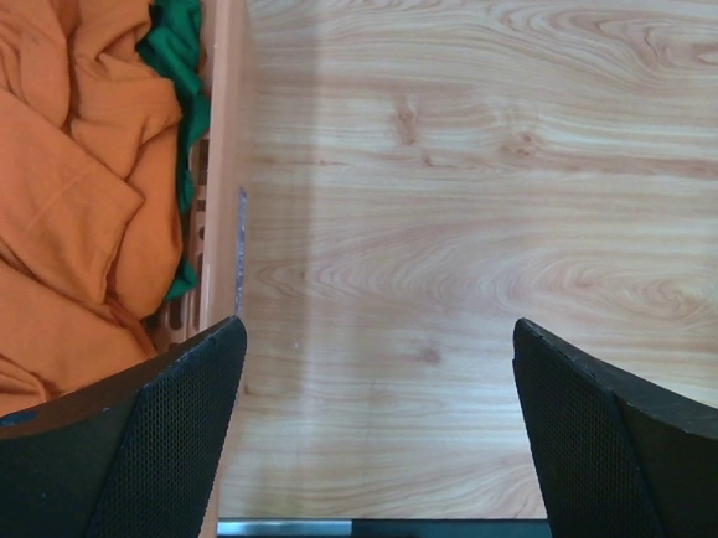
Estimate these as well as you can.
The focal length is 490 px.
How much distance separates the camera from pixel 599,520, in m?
~0.090 meters
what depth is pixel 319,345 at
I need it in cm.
~34.3 centimeters
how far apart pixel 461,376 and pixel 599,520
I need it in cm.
~25.9 centimeters
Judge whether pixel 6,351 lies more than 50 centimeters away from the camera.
no
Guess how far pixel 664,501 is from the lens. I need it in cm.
~6.9 centimeters
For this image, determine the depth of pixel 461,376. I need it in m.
~0.345 meters
